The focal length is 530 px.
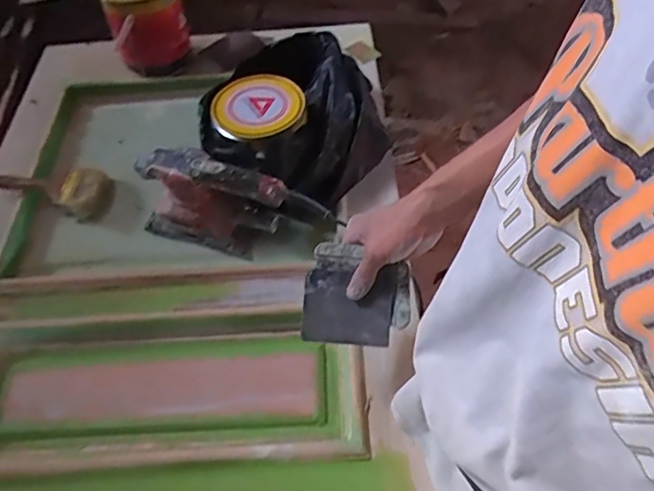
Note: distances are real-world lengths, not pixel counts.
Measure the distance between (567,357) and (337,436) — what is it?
1.508 feet

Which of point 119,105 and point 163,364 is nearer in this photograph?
point 163,364

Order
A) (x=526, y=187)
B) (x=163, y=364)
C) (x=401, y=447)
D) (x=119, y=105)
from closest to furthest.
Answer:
1. (x=526, y=187)
2. (x=401, y=447)
3. (x=163, y=364)
4. (x=119, y=105)

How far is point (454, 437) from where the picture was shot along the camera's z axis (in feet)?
1.360

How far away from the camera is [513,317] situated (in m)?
0.353

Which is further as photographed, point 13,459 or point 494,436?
point 13,459

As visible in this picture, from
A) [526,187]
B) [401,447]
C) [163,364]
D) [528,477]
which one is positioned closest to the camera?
[526,187]

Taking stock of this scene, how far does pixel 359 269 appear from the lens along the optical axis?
0.618 metres

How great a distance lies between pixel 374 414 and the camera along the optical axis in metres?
0.692

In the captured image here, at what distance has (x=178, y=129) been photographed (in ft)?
3.768

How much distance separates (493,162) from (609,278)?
34.8 cm

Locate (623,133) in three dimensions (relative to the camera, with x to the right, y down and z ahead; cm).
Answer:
(13.2, -5.0, 23.5)

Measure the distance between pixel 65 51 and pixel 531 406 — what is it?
4.032ft

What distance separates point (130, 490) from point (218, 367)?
186 mm

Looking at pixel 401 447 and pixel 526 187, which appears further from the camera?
pixel 401 447

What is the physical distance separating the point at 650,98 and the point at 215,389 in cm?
65.4

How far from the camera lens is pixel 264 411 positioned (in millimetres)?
723

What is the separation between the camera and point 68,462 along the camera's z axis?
0.687m

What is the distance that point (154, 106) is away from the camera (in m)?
1.070

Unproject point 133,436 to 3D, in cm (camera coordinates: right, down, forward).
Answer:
(-25.9, 25.5, 71.0)

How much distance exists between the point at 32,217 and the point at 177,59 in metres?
0.465

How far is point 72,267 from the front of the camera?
2.823ft

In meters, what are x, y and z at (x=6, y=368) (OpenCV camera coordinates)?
(-0.462, 0.177, 0.764)
